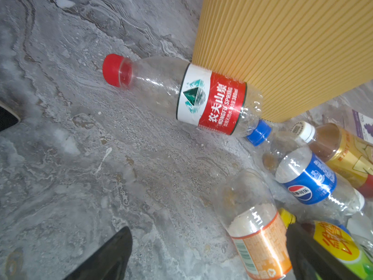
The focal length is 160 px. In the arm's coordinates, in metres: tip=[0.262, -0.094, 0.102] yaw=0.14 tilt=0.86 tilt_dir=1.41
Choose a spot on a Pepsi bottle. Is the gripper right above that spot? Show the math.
Pepsi bottle: pixel (307, 178)
Going straight down, the gripper lands at: (181, 221)
Offset right in the picture ≈ 0.137 m
Offset up in the picture ≈ 0.040 m
Picture right, in the arm's axes = (cos(yaw), sin(yaw)) = (cos(0.14), sin(0.14)) = (0.990, 0.140)
Picture up, in the arm's axes = (-sin(yaw), cos(yaw)) = (-0.140, 0.990)
Move = offset right × picture right + offset up × picture up = 0.137 × (0.990, 0.140) + 0.040 × (-0.140, 0.990) = (0.130, 0.059) m
Target = tip + move = (0.262, -0.094) + (0.130, 0.059) = (0.392, -0.035) m
Length of the move = √(0.130² + 0.059²) = 0.143 m
Lined up (within 0.02 m)? 0.143 ≥ 0.02, so no
